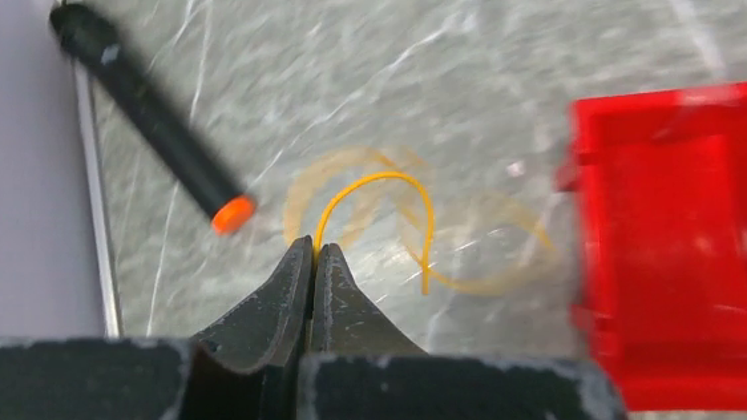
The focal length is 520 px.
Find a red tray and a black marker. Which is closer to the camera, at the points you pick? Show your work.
Red tray: pixel (662, 227), depth: about 34.2 cm
Black marker: pixel (144, 108), depth: about 40.9 cm
Comparison: 34.2 < 40.9
Answer: red tray
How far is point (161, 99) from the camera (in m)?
0.418
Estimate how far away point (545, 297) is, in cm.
35.3
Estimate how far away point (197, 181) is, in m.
0.392
